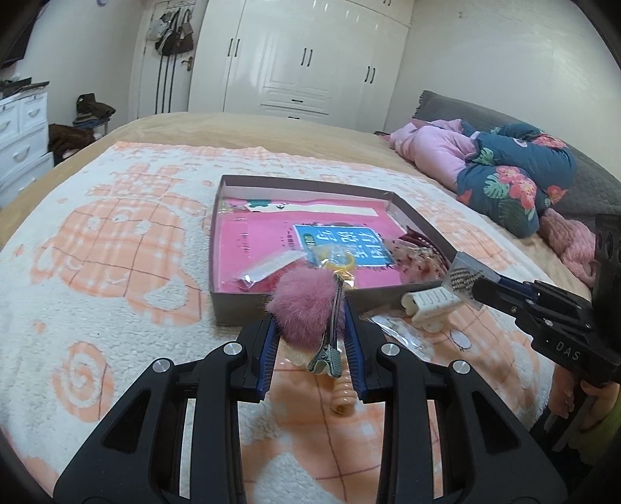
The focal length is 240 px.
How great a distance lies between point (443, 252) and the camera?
12.04 inches

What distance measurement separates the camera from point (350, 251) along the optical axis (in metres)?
0.288

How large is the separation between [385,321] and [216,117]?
4.380 ft

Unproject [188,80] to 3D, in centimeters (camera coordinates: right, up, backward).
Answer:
(-147.6, 201.8, -209.0)

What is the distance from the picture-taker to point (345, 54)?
2.030 m

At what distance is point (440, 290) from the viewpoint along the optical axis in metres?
0.212

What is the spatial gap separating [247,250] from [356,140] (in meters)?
1.187

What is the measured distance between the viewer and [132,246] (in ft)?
0.680

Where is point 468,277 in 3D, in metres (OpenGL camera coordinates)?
(0.121, -0.023, -0.153)

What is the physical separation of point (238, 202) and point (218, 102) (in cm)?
240.9

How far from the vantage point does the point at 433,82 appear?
1.816 metres

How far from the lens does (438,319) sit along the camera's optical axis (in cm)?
21.0

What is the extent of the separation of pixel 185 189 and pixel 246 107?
236.7 centimetres

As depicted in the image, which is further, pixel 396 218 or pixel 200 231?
pixel 396 218

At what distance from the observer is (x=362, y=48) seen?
2013 millimetres

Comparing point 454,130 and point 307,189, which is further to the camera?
point 454,130

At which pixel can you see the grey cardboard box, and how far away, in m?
(240,310), 0.164 m

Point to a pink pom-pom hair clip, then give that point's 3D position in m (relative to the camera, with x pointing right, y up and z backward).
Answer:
[304,306], at (-0.002, -0.024, -0.095)

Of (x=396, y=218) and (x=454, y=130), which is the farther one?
(x=454, y=130)
